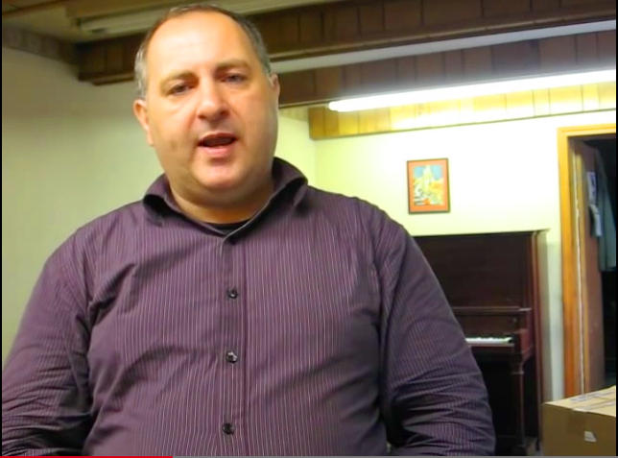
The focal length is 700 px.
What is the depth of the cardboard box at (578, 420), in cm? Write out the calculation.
Edges: (542, 420), (615, 420)
Physical size ≈ 19.3 cm
Apparent size = 615 − 542 = 73 px
Depth = focal length × physical size ÷ apparent size = 700 × 19.3 ÷ 73 = 185.1 cm
